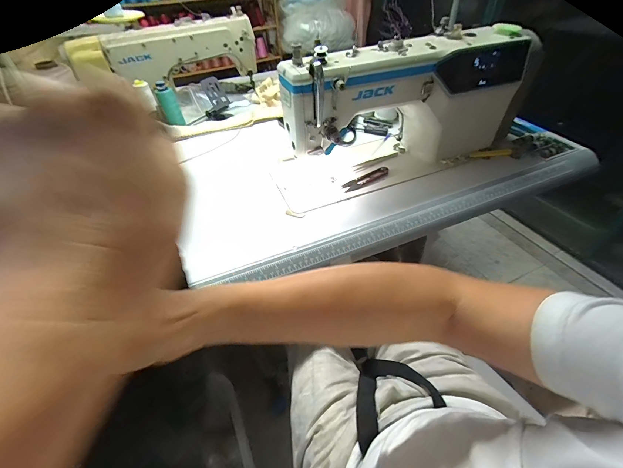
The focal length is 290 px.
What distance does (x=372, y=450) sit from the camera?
37.6cm

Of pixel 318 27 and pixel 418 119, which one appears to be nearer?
pixel 418 119

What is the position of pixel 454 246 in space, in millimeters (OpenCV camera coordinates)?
(716, 62, 1441)

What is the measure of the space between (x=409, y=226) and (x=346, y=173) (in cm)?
19.3

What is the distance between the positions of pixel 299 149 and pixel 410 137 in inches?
11.11

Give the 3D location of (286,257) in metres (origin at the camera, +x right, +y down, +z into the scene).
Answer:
(-0.041, 0.039, 0.469)

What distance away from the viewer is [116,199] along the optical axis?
0.349 feet

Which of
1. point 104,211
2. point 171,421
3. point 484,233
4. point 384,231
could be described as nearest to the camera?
point 104,211

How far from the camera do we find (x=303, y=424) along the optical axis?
46.6cm

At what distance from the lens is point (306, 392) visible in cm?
48.4

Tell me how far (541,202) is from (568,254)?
24.1 centimetres

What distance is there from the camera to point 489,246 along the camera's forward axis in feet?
4.842

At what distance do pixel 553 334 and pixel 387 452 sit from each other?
253 millimetres

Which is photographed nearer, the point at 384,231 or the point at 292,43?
the point at 384,231

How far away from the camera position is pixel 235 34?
0.910 metres

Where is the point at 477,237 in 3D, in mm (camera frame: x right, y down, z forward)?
(858, 20, 1484)

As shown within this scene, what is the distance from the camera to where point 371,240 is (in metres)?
0.506

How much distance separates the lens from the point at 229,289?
210 millimetres

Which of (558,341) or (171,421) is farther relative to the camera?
(171,421)

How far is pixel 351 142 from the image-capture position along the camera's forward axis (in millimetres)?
728

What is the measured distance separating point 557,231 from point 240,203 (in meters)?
1.319

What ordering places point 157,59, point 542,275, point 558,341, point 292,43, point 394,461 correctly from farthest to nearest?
point 292,43, point 542,275, point 157,59, point 394,461, point 558,341
